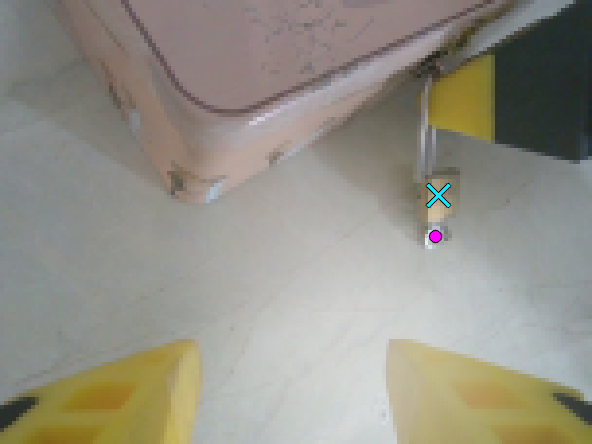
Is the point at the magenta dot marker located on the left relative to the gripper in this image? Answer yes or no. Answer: no
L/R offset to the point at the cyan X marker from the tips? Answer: right by 80 millimetres
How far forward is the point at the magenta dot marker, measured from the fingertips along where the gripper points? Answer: 117 millimetres
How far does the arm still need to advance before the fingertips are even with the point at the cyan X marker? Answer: 116 millimetres
